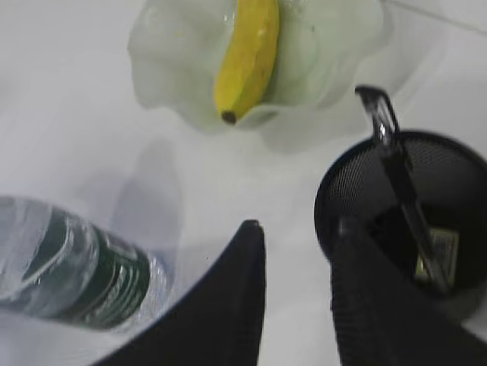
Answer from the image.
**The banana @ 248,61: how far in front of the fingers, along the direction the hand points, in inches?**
~9.9 in

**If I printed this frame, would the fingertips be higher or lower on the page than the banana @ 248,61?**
lower

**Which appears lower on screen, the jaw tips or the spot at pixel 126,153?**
the jaw tips

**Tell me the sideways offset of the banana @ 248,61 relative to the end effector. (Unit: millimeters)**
left by 32 mm

